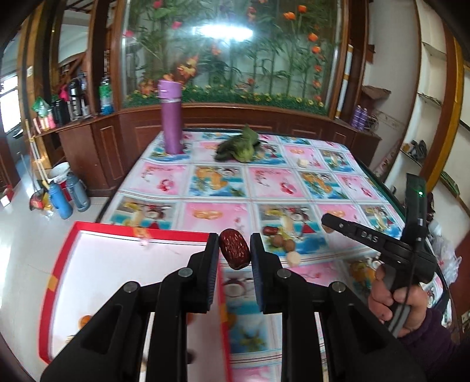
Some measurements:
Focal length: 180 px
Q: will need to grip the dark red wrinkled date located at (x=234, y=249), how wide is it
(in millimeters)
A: 17 millimeters
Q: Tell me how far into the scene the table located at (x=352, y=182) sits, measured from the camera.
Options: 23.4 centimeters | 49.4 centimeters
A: 49.4 centimeters
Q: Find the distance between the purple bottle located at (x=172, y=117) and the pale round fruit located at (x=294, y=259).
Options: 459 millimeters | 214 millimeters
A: 459 millimeters
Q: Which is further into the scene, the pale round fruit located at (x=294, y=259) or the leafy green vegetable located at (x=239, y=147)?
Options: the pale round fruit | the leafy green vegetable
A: the leafy green vegetable
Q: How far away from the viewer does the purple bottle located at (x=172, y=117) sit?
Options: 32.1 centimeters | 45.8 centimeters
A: 45.8 centimeters
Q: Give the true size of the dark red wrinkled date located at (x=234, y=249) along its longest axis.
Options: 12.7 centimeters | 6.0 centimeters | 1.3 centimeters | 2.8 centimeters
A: 2.8 centimeters
